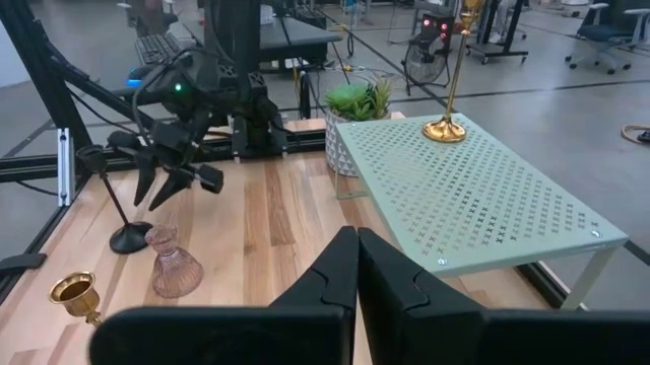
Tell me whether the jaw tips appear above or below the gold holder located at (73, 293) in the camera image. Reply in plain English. The jaw tips appear above the gold holder located at (73, 293) in the camera image.
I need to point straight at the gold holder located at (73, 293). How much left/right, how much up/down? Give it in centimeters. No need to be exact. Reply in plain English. To point right at the gold holder located at (73, 293), I need to shift 23 centimetres to the left and 13 centimetres down.
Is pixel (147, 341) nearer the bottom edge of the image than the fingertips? Yes.
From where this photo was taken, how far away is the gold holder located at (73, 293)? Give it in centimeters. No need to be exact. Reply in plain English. Along the camera's viewing axis, the gold holder located at (73, 293) is 28 centimetres out.
